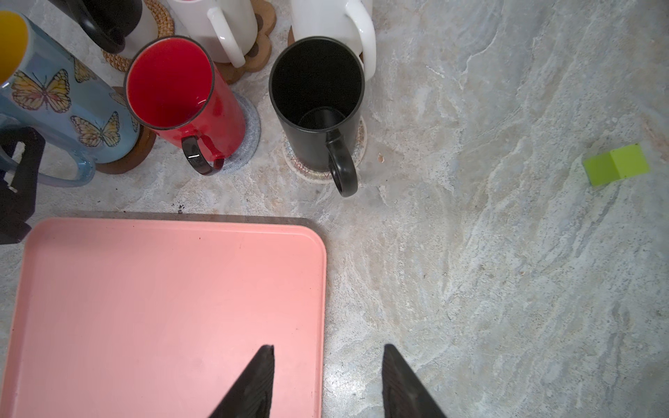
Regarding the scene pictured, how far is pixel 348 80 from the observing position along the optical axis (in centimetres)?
22.5

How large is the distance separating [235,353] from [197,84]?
0.980 ft

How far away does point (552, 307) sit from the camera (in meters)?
0.259

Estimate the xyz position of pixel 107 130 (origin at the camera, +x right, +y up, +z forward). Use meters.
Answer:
(-0.243, 0.101, 0.264)

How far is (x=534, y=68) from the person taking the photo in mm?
289

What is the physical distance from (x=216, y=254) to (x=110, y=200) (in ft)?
0.541

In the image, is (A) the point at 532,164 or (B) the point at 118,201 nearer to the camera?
(A) the point at 532,164

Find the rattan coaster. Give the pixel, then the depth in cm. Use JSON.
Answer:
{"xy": [164, 21], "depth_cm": 33.0}

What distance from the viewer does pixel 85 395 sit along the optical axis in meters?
0.283

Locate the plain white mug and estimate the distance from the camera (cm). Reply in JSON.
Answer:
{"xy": [325, 17], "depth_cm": 23.4}

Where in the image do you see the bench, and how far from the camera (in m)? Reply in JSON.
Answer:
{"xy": [507, 253], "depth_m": 0.268}

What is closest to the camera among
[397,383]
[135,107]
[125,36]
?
[397,383]

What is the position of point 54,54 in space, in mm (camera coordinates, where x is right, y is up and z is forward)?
(-241, 145, 212)

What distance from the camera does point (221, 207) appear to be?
0.299 metres

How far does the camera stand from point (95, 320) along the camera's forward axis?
0.292 meters

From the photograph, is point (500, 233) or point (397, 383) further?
point (500, 233)

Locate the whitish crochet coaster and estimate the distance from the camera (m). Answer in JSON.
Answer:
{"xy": [308, 172], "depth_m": 0.289}

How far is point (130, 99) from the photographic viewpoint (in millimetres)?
222

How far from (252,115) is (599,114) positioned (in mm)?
418

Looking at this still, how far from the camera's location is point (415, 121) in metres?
0.293

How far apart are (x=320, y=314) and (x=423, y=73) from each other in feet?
1.015
